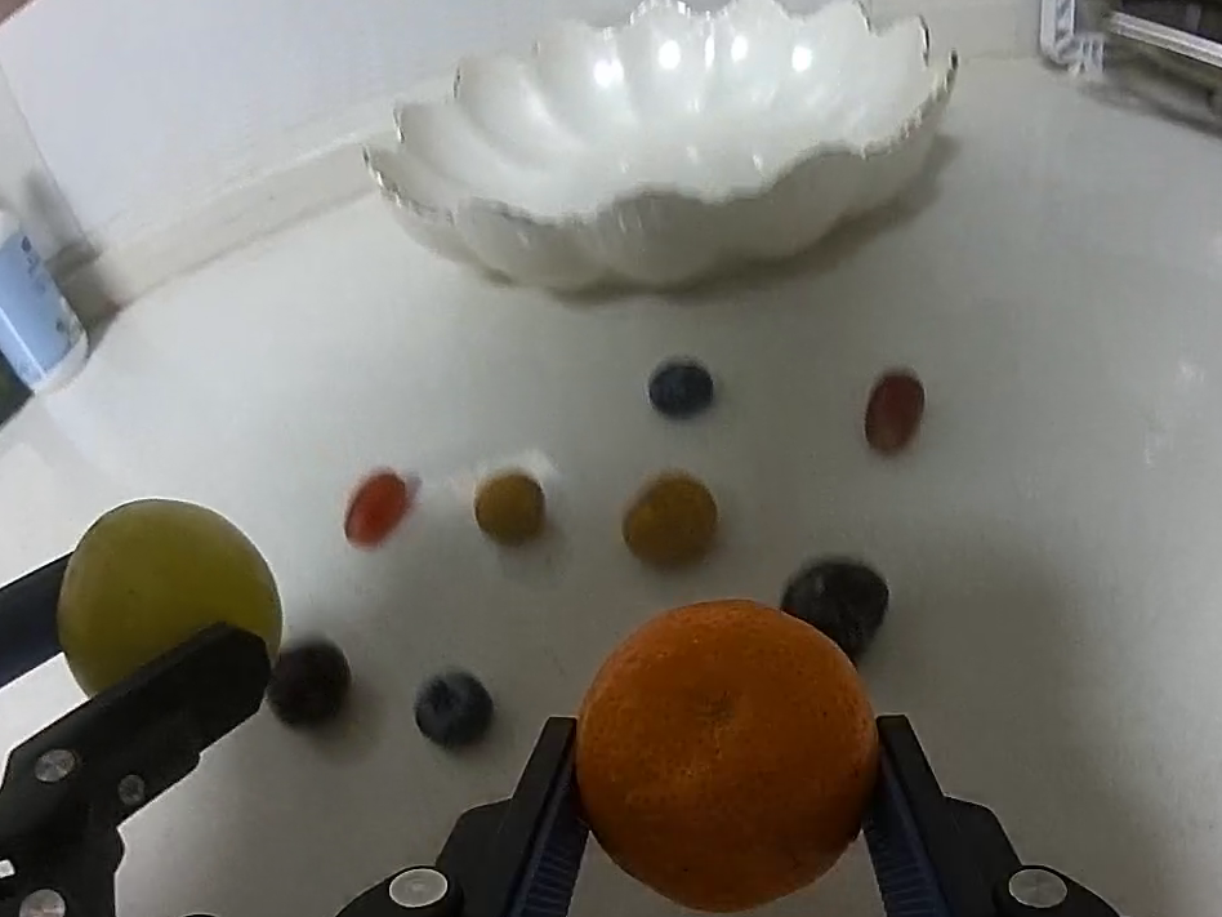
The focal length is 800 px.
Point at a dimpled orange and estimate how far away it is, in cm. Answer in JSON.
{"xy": [725, 728], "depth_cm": 9.8}
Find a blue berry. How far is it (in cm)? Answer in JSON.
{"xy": [453, 709], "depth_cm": 20.1}
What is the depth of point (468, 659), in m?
0.23
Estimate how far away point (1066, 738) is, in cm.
18.7
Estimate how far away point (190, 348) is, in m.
0.38
